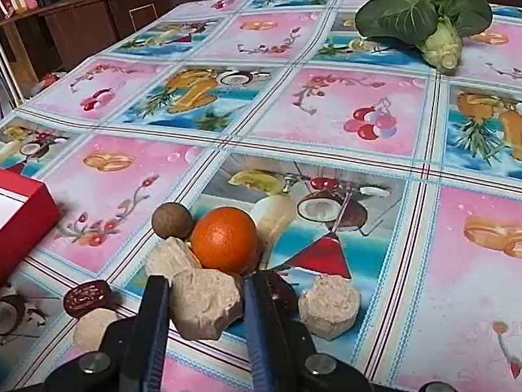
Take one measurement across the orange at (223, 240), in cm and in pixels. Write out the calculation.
Real size ≈ 3.2 cm
Edges: (190, 240), (257, 240)
Size in pixels = 257 - 190 = 67 px
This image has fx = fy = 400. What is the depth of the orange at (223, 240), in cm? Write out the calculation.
Distance from the camera = focal length × real size / size in pixels = 400 × 3.2 / 67 = 19.1 cm
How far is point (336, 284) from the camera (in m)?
0.16
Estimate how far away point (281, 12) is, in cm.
49.8
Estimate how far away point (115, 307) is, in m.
0.20
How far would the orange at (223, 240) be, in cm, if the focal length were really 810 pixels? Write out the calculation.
Distance from the camera = focal length × real size / size in pixels = 810 × 3.2 / 67 = 38.7 cm
